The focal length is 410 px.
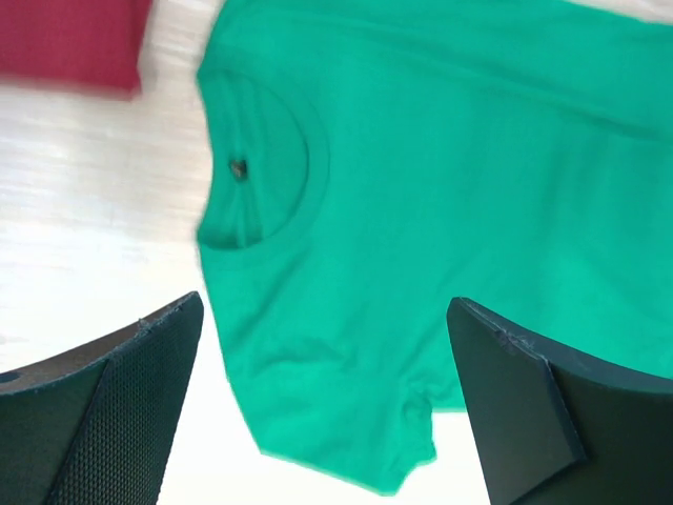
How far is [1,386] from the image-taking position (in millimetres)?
71

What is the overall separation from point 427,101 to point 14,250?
1.174 ft

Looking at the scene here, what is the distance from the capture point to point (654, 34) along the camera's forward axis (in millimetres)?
420

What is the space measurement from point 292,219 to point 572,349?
283 mm

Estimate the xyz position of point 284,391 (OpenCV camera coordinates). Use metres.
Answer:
(-0.049, 0.126, 0.379)

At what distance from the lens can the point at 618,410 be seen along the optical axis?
0.06 metres

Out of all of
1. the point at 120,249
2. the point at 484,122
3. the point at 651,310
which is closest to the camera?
the point at 120,249

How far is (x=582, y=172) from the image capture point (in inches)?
16.79

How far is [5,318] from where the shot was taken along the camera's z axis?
31.3cm

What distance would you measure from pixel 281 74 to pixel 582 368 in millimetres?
320

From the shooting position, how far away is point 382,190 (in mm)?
373

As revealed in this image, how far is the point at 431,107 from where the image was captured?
0.37 m

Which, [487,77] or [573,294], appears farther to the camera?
[573,294]

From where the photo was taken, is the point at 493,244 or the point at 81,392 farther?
the point at 493,244

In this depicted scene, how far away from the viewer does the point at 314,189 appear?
0.36m

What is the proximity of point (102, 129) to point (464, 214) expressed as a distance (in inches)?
12.54

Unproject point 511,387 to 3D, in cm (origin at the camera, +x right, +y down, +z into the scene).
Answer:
(4.3, 3.2, 10.0)
